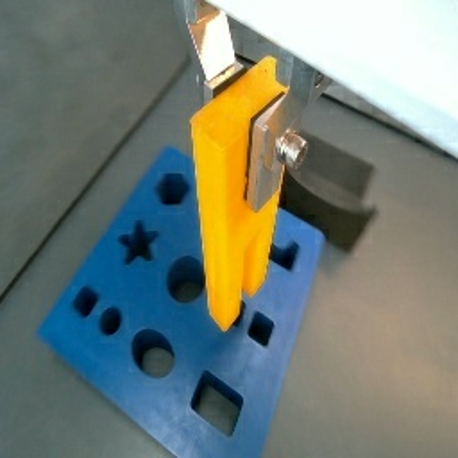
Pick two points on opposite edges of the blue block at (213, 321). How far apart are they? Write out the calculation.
Actual span ≈ 22.7 cm
Opposite edges: (96, 243), (285, 369)
Span in the image = sqrt((285 - 96)^2 + (369 - 243)^2) = 227 px
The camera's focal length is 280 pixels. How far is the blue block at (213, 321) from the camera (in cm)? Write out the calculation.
Distance = focal length * actual span / span in the image = 280 * 22.7 / 227 = 28.0 cm
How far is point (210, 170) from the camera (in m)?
0.127
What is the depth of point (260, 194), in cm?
13.3
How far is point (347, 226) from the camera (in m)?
0.355
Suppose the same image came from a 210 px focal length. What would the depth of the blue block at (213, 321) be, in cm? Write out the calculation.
Distance = focal length * actual span / span in the image = 210 * 22.7 / 227 = 21.0 cm
